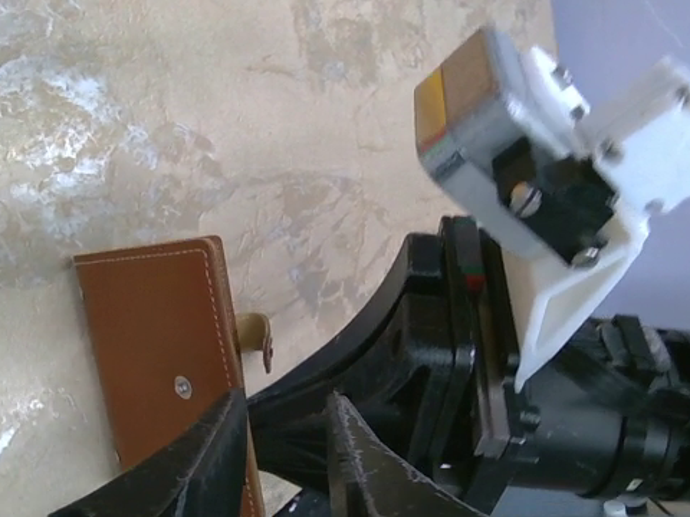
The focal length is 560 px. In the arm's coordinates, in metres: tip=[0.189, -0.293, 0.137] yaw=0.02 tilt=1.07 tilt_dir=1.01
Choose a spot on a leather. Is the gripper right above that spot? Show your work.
Leather: at (157, 300)
Going straight down, the gripper lands at: (82, 364)
Gap right in the picture: about 0.004 m
Gap up in the picture: about 0.027 m
Picture right, in the arm's axes = (cos(yaw), sin(yaw)) = (cos(0.02), sin(0.02)) = (1.000, 0.020)
Picture up, in the arm's axes = (-sin(yaw), cos(yaw)) = (-0.020, 1.000)
Move = gap right * picture right + gap up * picture up = 0.004 * (1.000, 0.020) + 0.027 * (-0.020, 1.000) = (0.003, 0.027) m
Target = tip + move = (0.189, -0.293) + (0.003, 0.027) = (0.192, -0.266) m
Distance to move = sqrt(0.003^2 + 0.027^2) = 0.027 m
Lined up (within 0.02 m)? 0.027 >= 0.02, so no
